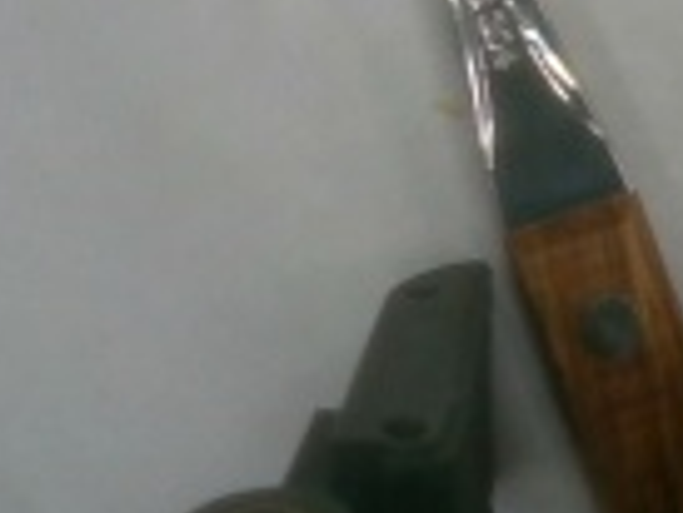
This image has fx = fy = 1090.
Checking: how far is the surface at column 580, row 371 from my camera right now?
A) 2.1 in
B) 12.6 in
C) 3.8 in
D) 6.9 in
C) 3.8 in

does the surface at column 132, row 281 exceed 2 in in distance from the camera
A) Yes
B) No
A) Yes

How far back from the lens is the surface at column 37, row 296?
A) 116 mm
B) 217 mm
A) 116 mm

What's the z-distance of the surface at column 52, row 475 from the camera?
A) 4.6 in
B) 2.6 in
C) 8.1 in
A) 4.6 in

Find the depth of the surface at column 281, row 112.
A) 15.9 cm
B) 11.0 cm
B) 11.0 cm

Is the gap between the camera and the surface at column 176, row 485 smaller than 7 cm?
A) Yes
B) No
B) No

